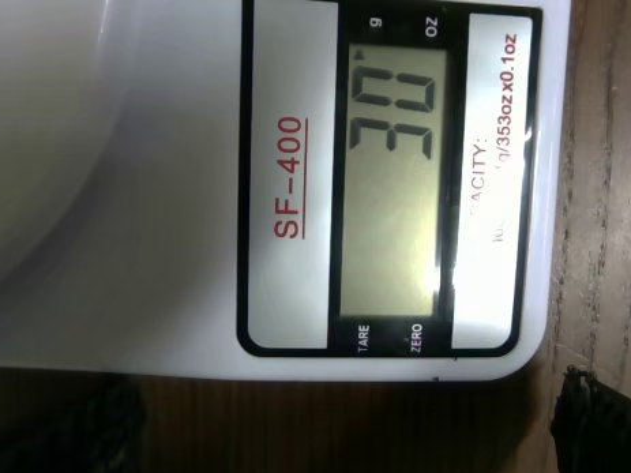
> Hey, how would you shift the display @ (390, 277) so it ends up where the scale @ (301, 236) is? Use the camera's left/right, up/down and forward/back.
17 mm left / 8 mm up / 2 mm back
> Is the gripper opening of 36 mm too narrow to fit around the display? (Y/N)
N
